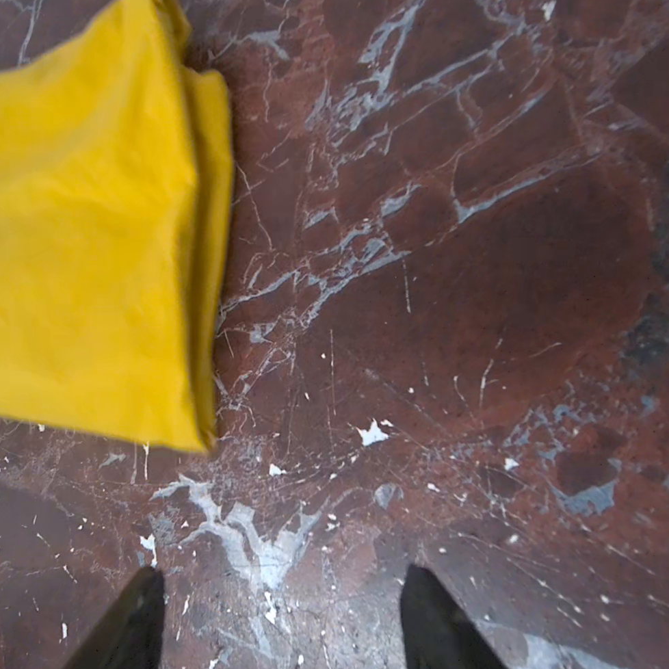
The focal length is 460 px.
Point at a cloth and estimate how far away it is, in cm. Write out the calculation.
Position in the image: (50, 288)
Endpoints: (40, 422), (67, 42)
Apparent size = sqrt((67 - 40)**2 + (422 - 42)**2) = 381 px
Actual size ~ 20.3 cm
Depth = focal length * actual size / apparent size = 460 * 20.3 / 381 = 24.5 cm
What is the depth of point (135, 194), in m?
0.24
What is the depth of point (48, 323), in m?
0.25
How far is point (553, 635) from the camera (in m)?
0.16
